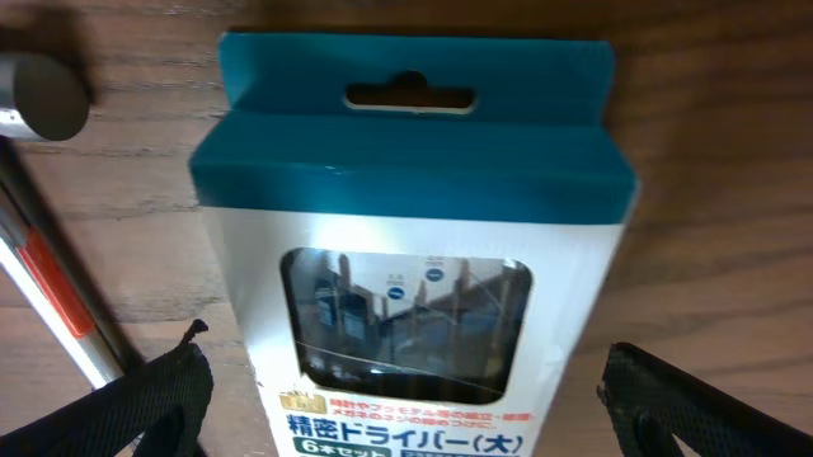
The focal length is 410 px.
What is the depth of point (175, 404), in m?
0.081
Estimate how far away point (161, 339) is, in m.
0.130
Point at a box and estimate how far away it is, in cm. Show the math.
Pixel: (416, 222)
Edge pixels: (212, 245), (616, 245)
Apparent size = 616 − 212 = 404 px
True size ≈ 7.4 cm
Distance = focal length × true size / apparent size = 410 × 7.4 / 404 = 7.5 cm
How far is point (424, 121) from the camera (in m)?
0.079
